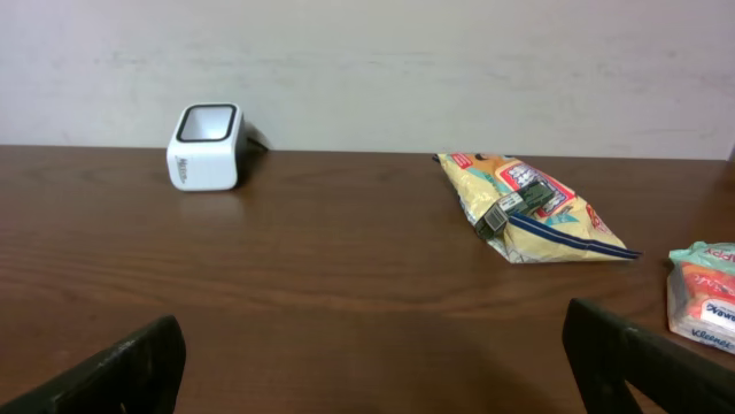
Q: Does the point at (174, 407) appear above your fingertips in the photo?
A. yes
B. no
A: B
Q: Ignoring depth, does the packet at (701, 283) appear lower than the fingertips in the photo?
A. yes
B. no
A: B
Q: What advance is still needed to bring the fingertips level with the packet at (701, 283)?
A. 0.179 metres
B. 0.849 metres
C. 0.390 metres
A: A
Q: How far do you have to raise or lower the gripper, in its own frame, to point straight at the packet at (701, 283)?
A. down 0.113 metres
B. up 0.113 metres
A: A
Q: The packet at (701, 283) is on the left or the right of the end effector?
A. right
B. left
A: A
